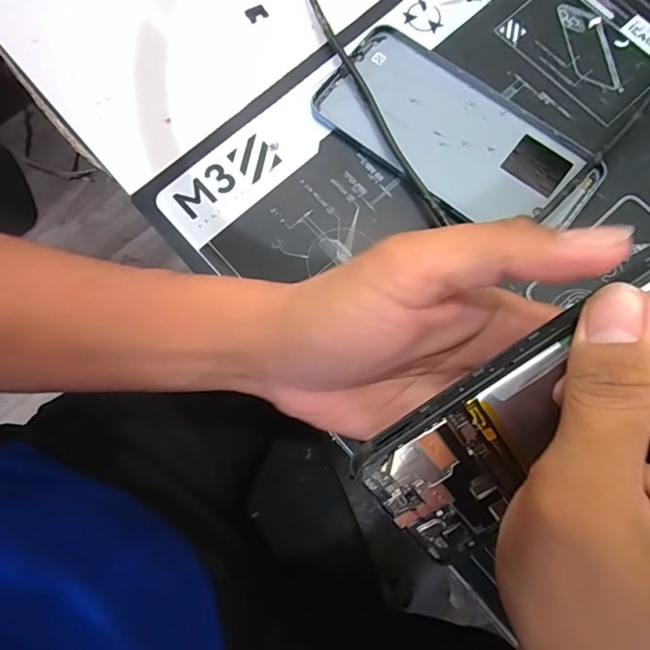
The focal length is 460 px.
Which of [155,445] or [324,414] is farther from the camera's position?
[155,445]

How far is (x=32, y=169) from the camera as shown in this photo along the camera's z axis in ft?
3.83

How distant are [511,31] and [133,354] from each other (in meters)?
0.29

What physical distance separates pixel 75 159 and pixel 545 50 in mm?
1160

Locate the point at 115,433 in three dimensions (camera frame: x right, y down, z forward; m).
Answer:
(-0.192, 0.099, 0.425)

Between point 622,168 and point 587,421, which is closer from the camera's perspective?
point 587,421

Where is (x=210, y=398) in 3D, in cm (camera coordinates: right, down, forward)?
(-11.1, 7.2, 45.2)

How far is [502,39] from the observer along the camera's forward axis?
0.29m

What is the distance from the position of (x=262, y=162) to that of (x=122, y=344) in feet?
0.44

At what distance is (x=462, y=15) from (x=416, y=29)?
0.103ft

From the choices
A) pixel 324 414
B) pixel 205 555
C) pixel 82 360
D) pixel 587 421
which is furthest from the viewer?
pixel 205 555

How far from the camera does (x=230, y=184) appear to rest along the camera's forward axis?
27.0 cm

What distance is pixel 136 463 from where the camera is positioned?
16.58 inches

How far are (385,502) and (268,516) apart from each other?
0.41 m

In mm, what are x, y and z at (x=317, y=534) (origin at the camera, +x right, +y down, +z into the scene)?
(-9, 243, 539)

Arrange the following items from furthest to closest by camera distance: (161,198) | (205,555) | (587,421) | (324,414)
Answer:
(205,555), (161,198), (324,414), (587,421)

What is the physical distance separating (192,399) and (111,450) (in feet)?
0.27

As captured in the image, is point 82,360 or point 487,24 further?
point 487,24

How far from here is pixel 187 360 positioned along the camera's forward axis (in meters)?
0.21

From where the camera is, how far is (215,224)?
0.27 meters

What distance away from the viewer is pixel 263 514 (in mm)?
540

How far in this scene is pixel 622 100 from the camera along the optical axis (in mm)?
280

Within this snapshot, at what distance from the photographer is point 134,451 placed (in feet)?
1.39
